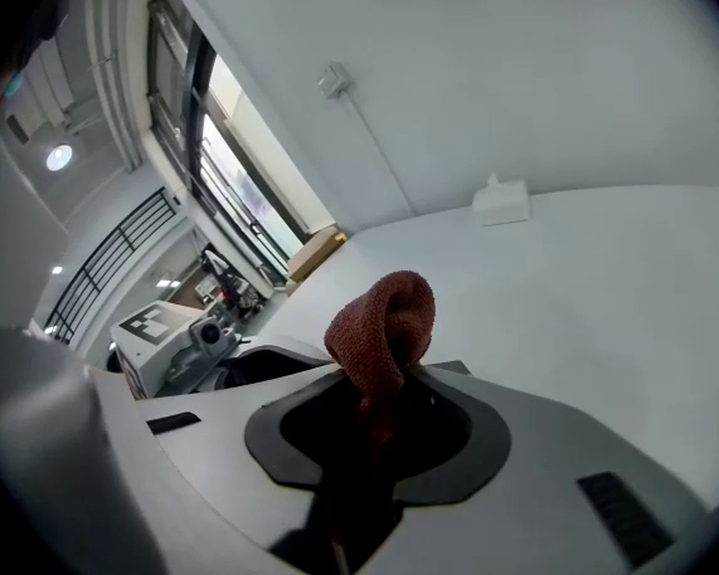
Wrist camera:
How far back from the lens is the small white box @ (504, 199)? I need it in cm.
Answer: 25.7
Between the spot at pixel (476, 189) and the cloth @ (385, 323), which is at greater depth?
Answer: spot at pixel (476, 189)
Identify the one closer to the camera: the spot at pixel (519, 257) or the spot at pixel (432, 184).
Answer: spot at pixel (519, 257)
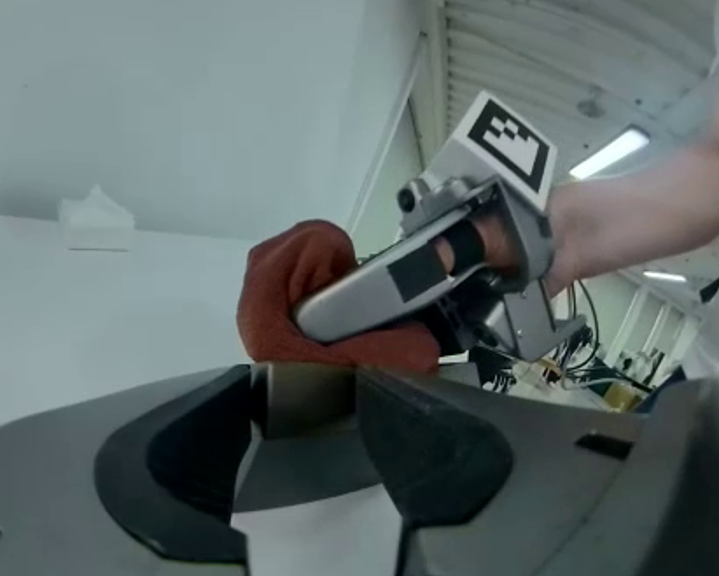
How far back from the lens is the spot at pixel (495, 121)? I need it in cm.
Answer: 13.7
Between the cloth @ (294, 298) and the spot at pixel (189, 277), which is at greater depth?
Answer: spot at pixel (189, 277)
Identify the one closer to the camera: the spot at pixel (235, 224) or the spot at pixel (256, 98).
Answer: spot at pixel (256, 98)
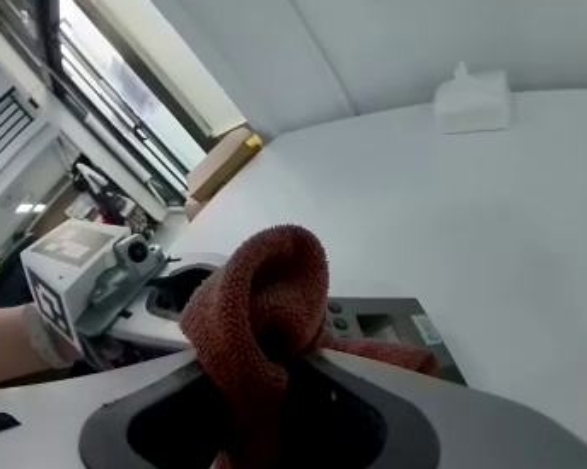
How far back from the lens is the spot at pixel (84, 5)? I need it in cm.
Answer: 89.9
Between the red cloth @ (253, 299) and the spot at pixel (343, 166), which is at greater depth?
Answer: spot at pixel (343, 166)
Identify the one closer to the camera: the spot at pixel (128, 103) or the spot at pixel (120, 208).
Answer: spot at pixel (128, 103)
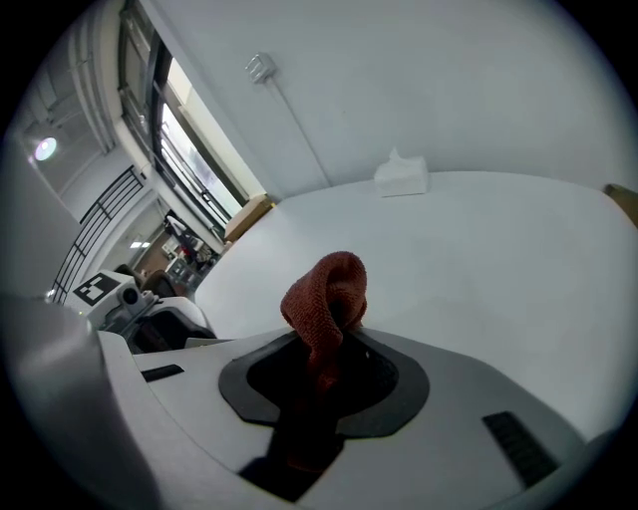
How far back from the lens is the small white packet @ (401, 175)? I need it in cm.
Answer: 25.2
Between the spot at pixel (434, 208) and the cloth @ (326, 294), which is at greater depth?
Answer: spot at pixel (434, 208)
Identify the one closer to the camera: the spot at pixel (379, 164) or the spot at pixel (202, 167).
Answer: spot at pixel (379, 164)
